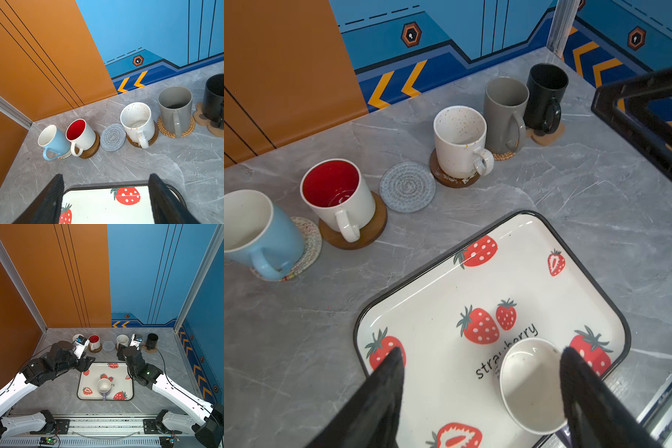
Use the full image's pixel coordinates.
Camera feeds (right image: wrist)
Query: How far away from the fingertips is the grey coaster at (407, 187) in millimetres? No need to be exact. Answer in a sentence.
Result: The fingertips are 427 millimetres from the grey coaster at (407, 187).
Query: Distance, please: fingertips to the lavender cup at (529, 383). In millimetres, please. No need to be exact. Tell me briefly.
Result: Around 306 millimetres, I'd say.
Query: What distance separates the strawberry tray at (429, 310) from the camera in millimetres? No need to be exact. Tell me briefly.
Result: Depth: 386 millimetres.
Query: Should the jaws be shifted right to match up with the strawberry tray at (429, 310)? True or false?
Result: false
